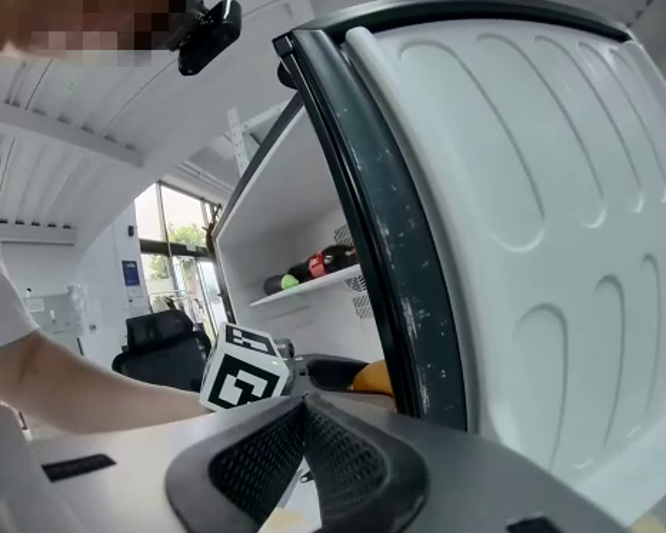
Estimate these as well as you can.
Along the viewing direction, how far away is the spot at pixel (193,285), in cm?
404.9 cm
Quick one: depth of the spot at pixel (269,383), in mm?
157 mm
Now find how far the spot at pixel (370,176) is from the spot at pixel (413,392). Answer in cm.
10.4 cm
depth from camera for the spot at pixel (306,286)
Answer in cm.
28.0 cm
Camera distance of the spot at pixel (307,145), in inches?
9.1 in
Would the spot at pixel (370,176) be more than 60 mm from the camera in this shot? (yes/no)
Yes
